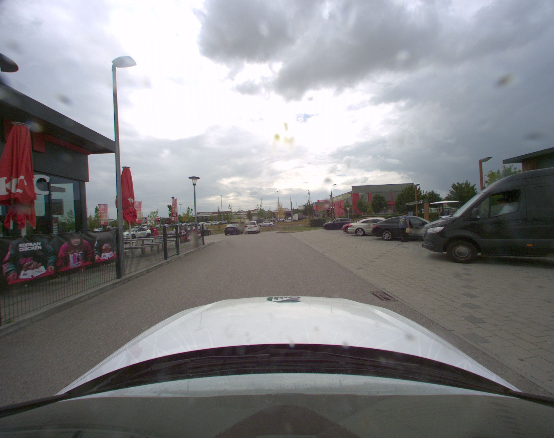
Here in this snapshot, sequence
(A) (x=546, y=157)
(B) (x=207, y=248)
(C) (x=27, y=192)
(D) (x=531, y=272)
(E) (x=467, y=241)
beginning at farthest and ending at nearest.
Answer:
1. (A) (x=546, y=157)
2. (B) (x=207, y=248)
3. (E) (x=467, y=241)
4. (C) (x=27, y=192)
5. (D) (x=531, y=272)

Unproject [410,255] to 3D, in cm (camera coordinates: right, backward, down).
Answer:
(482, -773, 139)

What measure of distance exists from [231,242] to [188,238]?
4.46 m

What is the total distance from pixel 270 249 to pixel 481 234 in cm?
800

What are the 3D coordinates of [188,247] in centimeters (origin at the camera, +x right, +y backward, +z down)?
(-521, -1169, 165)

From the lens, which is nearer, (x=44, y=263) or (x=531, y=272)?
(x=44, y=263)

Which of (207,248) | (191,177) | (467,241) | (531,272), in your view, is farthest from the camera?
(191,177)

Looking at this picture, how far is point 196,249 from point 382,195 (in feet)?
217

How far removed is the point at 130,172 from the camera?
33.2 feet

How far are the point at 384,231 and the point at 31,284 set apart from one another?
14063mm

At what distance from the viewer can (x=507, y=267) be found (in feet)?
18.0

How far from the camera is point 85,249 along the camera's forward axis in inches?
172

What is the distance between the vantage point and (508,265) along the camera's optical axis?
18.6 ft

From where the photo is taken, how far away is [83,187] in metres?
12.1

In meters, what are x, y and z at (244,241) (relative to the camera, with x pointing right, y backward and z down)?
(-2.66, -15.36, 1.71)

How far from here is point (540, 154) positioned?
29445mm

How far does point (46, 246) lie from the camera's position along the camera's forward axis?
3.60m

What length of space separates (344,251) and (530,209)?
5633mm

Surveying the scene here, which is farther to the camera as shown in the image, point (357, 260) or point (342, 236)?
point (342, 236)

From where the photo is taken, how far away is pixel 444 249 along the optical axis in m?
6.95

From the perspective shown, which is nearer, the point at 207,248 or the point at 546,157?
the point at 207,248

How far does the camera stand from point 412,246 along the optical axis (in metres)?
9.56

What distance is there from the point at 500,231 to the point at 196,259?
995cm
